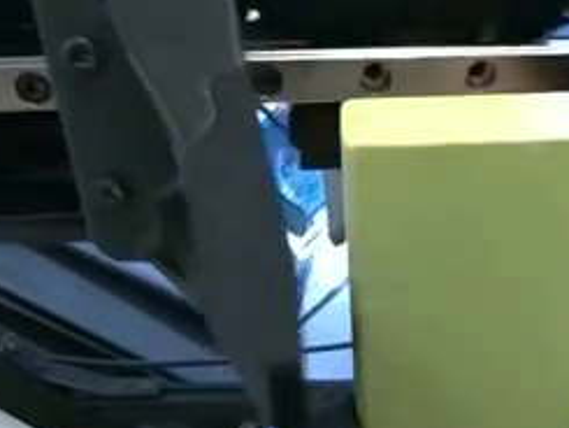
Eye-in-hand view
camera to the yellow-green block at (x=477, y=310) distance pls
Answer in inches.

3.3 in

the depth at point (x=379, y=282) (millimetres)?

84 mm

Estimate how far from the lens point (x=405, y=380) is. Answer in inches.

3.5 in

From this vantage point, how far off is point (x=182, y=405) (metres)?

0.533 m

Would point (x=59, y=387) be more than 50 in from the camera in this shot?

nope

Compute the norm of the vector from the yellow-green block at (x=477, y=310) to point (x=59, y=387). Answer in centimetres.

48.8 cm

